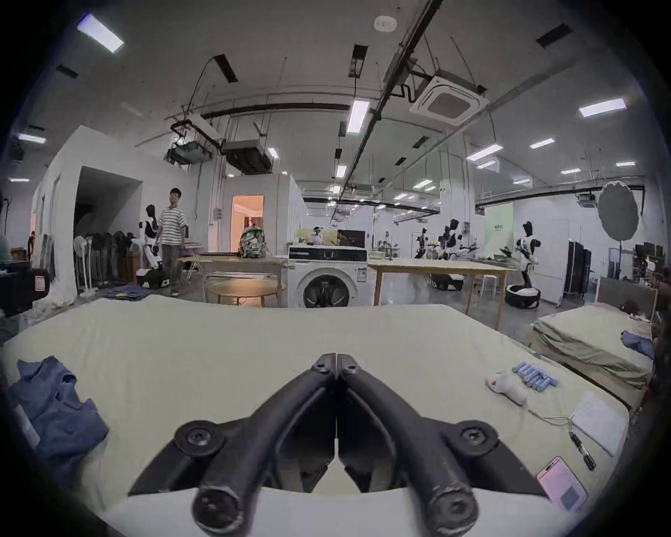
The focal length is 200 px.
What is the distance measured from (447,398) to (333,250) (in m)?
1.18

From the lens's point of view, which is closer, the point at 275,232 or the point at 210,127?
the point at 210,127

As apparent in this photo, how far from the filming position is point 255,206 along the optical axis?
6290 millimetres

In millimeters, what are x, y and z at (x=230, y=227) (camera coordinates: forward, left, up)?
(5897, 3451, 1343)

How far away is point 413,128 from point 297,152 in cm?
506.4

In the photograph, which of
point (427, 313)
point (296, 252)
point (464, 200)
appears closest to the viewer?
point (427, 313)

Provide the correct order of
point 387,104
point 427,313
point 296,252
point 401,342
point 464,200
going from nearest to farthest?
point 401,342 → point 427,313 → point 296,252 → point 387,104 → point 464,200

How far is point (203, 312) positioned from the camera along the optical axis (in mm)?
761

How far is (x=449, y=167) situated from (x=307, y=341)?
23.642ft

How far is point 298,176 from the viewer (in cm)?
839.3

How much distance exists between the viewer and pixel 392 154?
25.772 ft

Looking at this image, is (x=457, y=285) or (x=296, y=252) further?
(x=457, y=285)

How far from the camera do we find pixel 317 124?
19.226ft

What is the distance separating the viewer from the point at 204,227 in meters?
5.06

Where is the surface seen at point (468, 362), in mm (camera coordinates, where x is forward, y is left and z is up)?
(460, -393, -277)

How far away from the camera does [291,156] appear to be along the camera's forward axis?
7992 mm

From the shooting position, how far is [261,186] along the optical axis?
5837mm

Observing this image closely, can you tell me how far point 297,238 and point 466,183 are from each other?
6490 millimetres

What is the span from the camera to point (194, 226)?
5.00 metres

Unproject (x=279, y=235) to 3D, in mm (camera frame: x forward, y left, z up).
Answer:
(6126, 1777, 1065)

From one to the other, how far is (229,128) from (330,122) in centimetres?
342.3

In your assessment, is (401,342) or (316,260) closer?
(401,342)

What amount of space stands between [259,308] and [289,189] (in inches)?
231.95
